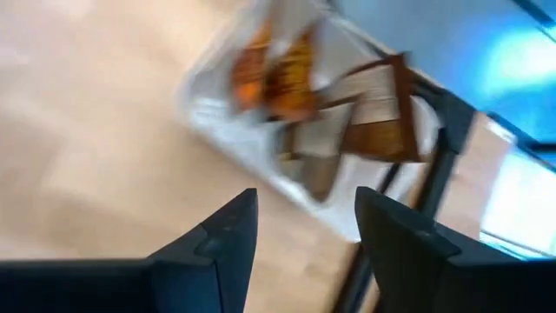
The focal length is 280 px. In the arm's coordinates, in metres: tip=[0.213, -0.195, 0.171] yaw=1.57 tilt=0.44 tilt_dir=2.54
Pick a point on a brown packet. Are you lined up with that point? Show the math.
Brown packet: at (379, 139)
Where the gripper would land: (238, 175)
Gap right in the image: about 0.087 m
Gap up in the image: about 0.032 m
Image right, in the arm's axes = (cos(yaw), sin(yaw)) = (cos(1.57), sin(1.57)) = (0.001, 1.000)
Image up, in the arm's axes = (-sin(yaw), cos(yaw)) = (-1.000, 0.001)
Move = gap right * image right + gap up * image up = 0.087 * (0.001, 1.000) + 0.032 * (-1.000, 0.001) = (-0.032, 0.087) m
Goal = tip + move = (0.213, -0.195) + (-0.032, 0.087) = (0.181, -0.108) m
Length of the move = sqrt((-0.032)^2 + 0.087^2) = 0.093 m
Lined up (within 0.02 m)? 0.093 >= 0.02, so no
